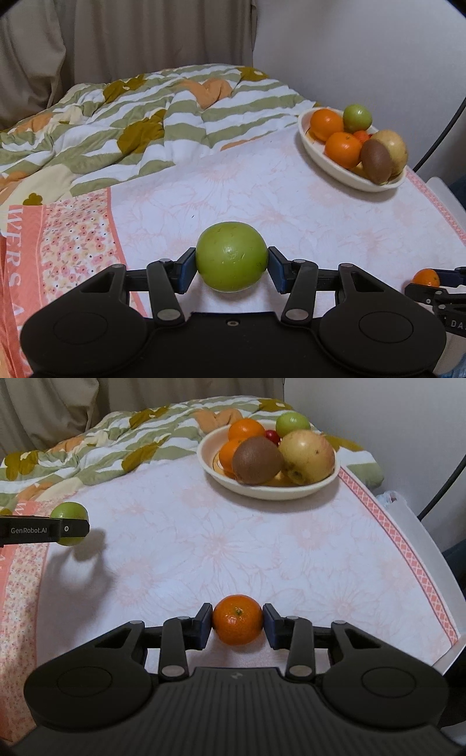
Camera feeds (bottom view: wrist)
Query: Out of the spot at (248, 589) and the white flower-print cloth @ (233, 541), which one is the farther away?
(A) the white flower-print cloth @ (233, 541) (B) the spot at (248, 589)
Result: (A) the white flower-print cloth @ (233, 541)
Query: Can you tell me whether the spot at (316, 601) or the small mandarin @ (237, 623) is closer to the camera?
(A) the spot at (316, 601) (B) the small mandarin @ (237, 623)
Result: (B) the small mandarin @ (237, 623)
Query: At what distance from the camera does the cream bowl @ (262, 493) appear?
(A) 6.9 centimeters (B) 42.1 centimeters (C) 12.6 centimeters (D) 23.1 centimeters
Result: (D) 23.1 centimeters
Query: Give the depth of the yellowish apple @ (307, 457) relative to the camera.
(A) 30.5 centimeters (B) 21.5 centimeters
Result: (B) 21.5 centimeters
